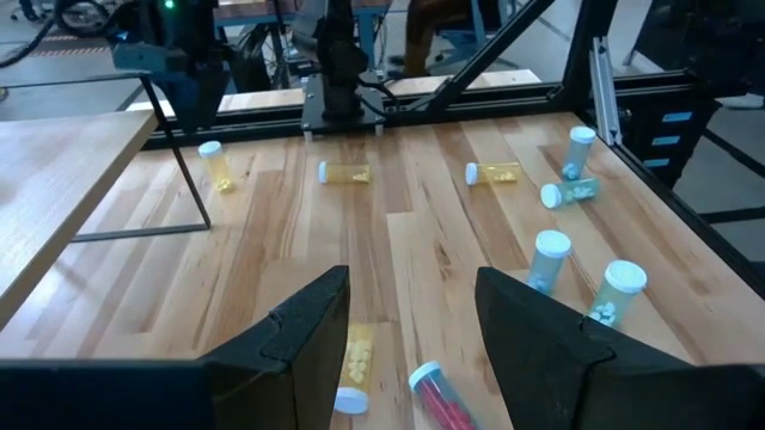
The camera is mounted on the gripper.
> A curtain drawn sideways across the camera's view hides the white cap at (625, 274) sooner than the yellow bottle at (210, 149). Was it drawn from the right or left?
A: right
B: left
A: right
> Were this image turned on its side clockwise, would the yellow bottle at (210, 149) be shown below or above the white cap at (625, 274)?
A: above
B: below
A: above
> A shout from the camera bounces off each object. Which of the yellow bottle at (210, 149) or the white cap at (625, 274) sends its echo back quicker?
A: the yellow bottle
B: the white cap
B: the white cap
